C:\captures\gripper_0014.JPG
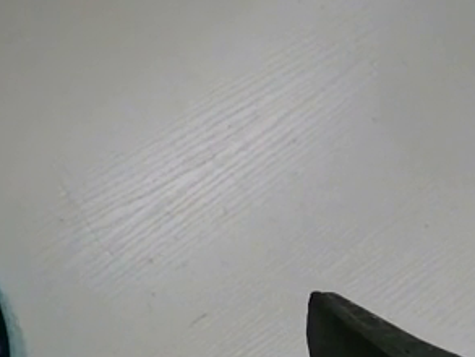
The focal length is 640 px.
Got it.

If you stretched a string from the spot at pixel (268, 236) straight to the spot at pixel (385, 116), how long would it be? Approximately 4.5 inches
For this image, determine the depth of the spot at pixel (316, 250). Approximately 15.5 inches
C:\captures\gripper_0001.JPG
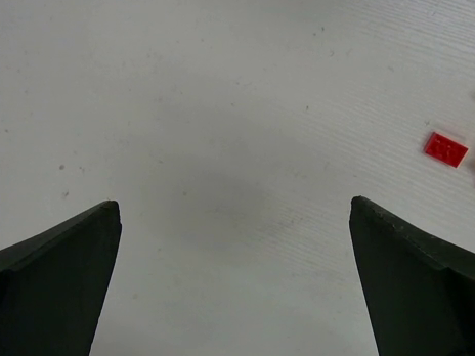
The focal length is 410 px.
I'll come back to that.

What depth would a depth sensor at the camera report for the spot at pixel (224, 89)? Approximately 12.7 inches
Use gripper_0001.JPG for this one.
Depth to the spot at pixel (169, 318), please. Approximately 15.7 inches
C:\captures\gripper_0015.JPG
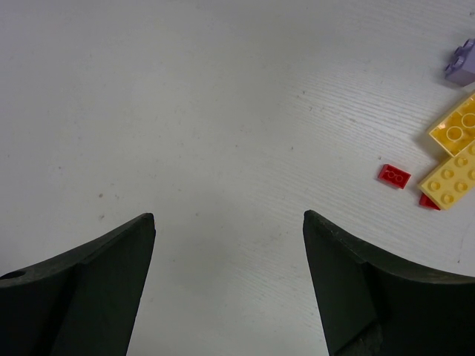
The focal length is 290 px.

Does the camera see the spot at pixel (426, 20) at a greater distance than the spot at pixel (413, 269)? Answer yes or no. Yes
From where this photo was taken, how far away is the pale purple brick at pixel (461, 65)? Approximately 9.8 inches
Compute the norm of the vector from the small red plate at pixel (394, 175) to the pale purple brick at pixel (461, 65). Approximately 4.2 inches
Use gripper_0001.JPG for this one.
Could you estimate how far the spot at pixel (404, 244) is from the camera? Approximately 3.8 inches
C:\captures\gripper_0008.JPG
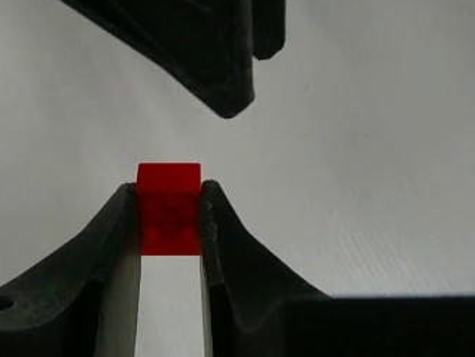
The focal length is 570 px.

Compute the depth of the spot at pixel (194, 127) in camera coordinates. Approximately 15.0 inches
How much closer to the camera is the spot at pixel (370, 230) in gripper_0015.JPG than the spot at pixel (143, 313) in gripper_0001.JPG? 4.3 inches
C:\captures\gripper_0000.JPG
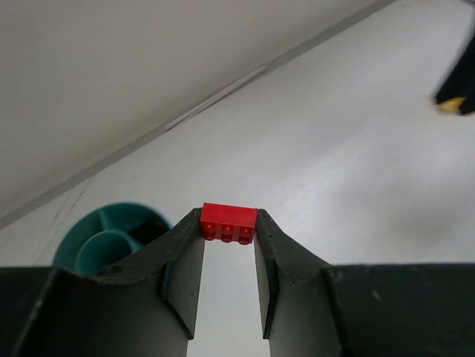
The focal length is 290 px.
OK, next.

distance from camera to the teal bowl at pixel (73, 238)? Approximately 14.0 inches
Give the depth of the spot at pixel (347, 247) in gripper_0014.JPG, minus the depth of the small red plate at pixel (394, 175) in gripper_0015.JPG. 4.6 inches
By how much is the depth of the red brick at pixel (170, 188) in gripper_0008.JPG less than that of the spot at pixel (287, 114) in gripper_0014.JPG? 11.0 inches
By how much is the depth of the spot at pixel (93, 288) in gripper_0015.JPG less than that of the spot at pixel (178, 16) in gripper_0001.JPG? 9.1 inches
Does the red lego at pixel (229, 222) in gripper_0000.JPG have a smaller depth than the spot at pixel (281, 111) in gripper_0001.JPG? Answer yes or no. Yes
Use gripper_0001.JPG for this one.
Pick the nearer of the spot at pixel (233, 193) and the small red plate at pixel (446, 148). The small red plate at pixel (446, 148)
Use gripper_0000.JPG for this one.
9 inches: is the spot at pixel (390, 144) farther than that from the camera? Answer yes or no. Yes
